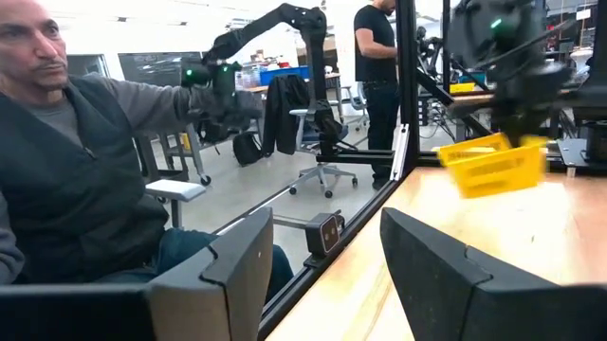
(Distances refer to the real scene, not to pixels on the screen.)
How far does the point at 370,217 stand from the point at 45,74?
0.618 m

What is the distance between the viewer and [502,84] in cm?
41.6

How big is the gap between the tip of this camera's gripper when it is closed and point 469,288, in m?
0.055

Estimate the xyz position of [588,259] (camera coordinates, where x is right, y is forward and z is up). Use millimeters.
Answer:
(346, 368, -110)

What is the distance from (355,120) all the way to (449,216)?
509.4cm

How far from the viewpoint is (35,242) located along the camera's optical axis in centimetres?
52.8

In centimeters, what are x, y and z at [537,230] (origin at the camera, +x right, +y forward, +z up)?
(33.8, 43.7, -9.0)

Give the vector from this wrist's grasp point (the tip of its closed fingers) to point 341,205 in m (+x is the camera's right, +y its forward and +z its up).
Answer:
(0.338, 2.558, -0.299)

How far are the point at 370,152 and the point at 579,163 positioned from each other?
1.451 ft

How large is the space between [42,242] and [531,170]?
2.590ft

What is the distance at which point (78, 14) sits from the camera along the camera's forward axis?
158.52 inches

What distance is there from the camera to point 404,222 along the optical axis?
0.295ft

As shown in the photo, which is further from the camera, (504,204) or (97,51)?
(97,51)

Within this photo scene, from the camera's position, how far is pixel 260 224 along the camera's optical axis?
88 mm

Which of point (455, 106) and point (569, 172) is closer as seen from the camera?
point (455, 106)

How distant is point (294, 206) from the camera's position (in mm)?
2804

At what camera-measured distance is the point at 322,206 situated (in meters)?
2.679

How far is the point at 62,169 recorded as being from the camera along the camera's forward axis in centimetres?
54.6

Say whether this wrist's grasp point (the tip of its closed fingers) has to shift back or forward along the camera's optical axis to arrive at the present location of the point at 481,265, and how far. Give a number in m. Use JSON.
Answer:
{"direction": "back", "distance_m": 0.045}

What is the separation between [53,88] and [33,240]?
10.56 inches

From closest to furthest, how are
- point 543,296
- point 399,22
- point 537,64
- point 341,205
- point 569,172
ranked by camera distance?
1. point 543,296
2. point 537,64
3. point 569,172
4. point 399,22
5. point 341,205

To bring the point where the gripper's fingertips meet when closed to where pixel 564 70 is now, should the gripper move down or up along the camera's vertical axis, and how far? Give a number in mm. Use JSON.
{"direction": "up", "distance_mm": 136}

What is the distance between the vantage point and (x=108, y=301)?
34mm

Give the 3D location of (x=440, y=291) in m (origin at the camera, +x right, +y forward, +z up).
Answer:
(0.032, 0.070, -0.028)

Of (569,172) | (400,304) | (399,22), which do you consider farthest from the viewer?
(399,22)

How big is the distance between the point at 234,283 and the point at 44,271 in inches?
26.32

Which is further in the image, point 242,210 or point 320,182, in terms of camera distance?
point 320,182
